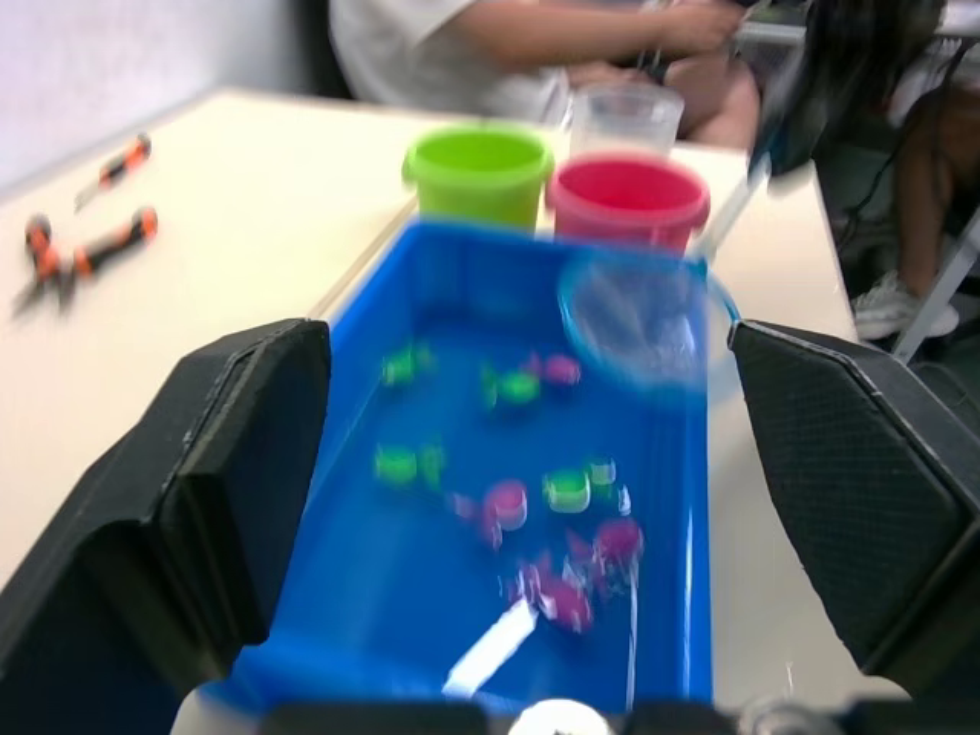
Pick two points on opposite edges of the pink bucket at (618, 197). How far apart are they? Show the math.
Real size ≈ 10.5 cm
Endpoints: (548, 187), (708, 210)
Apparent size = √((708 − 548)² + (210 − 187)²) = 162 px
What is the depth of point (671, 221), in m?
0.362
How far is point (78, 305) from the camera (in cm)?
44.4
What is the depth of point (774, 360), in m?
0.087
